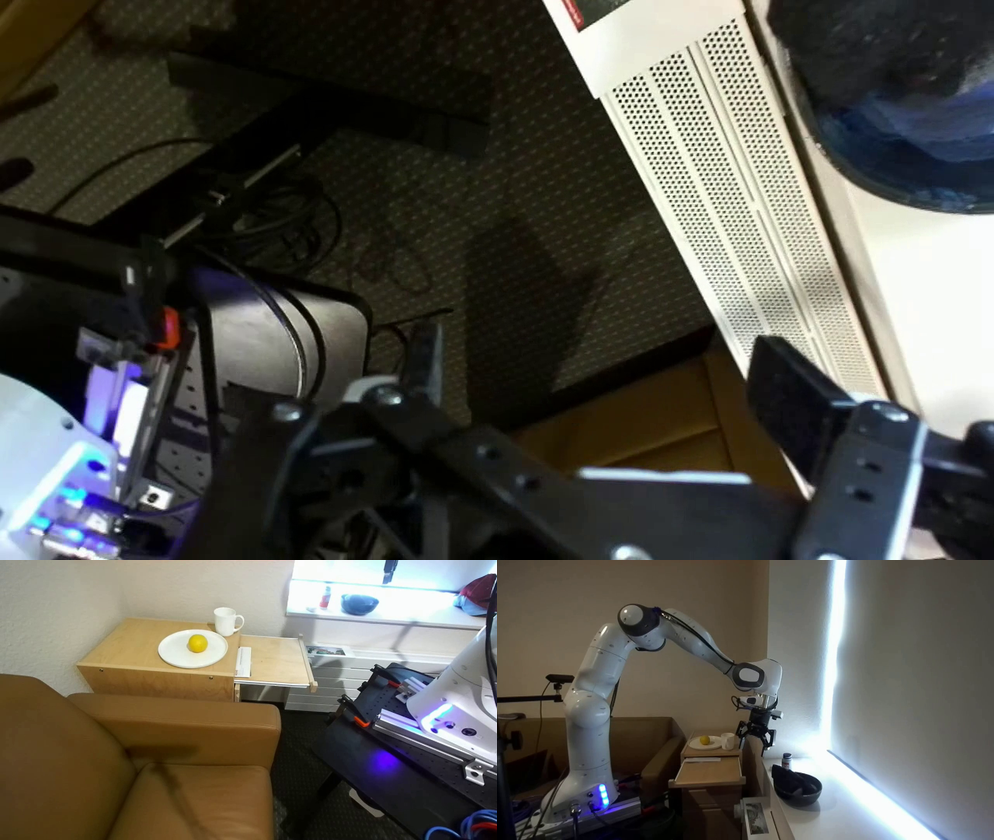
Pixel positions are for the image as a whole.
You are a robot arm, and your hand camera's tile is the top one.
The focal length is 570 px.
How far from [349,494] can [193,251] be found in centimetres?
41.5

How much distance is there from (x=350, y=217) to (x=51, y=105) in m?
0.67

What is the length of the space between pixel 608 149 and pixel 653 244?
0.23 meters

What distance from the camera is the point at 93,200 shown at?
1334mm

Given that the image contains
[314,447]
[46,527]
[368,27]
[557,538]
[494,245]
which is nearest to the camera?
[557,538]

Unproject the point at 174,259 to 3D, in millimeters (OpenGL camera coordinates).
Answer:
(-256, 18, -452)

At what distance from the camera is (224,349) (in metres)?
0.50

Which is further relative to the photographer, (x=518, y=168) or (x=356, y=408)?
(x=518, y=168)

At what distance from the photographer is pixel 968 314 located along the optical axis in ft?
1.51

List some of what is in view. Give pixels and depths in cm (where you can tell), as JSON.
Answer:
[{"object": "cloth", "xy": [877, 48]}, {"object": "radiator", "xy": [721, 195], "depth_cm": 50.0}]

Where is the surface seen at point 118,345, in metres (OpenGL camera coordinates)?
(-0.318, -0.052, -0.478)

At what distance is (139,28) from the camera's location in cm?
110.3

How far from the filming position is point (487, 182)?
1189 millimetres

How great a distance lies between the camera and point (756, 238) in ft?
1.70

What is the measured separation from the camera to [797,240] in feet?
1.69

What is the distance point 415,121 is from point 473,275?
1.276ft

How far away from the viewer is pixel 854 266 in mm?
499

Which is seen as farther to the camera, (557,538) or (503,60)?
(503,60)
